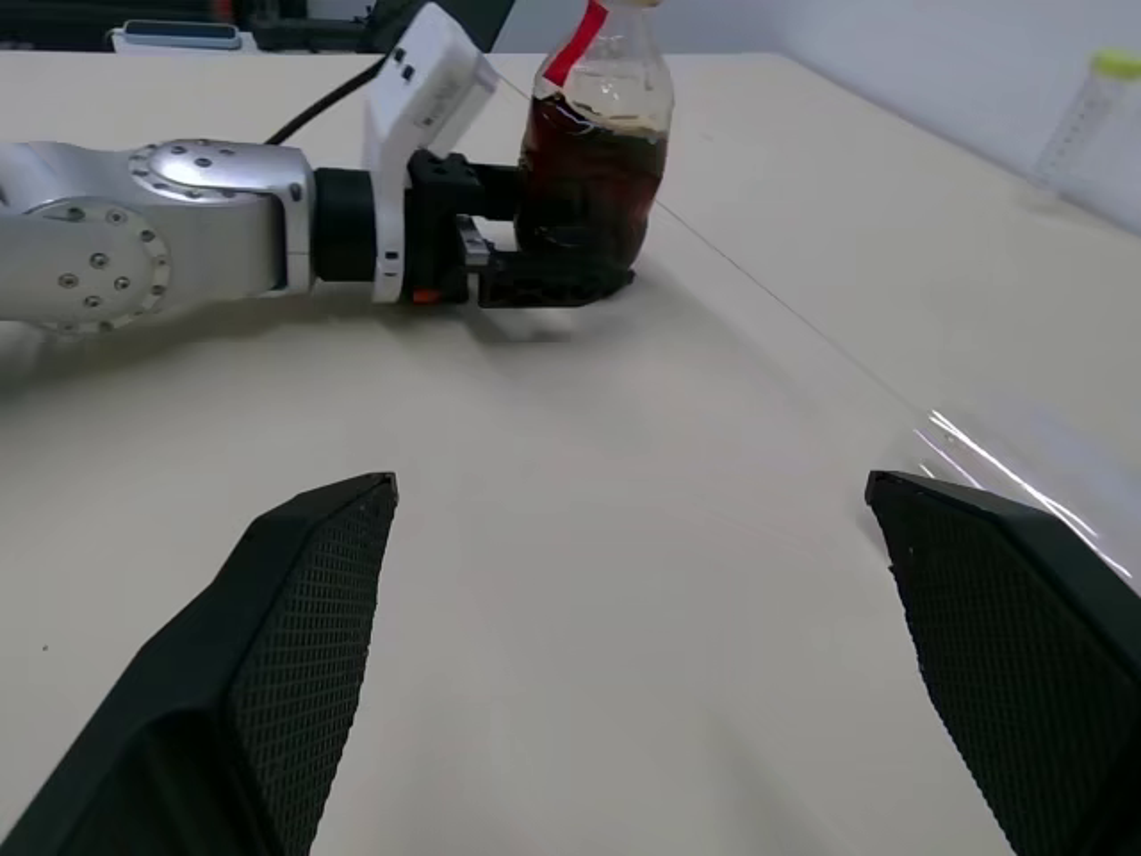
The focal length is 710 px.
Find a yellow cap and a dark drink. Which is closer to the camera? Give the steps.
Yellow cap: at (1111, 63), depth ≈ 56.1 cm
Dark drink: at (592, 177), depth ≈ 31.5 cm
Comparison: 31.5 < 56.1
Answer: dark drink
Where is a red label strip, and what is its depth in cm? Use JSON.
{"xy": [589, 34], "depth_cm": 30.6}
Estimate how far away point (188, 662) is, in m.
0.06
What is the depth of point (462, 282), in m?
0.33
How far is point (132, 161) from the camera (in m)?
0.27
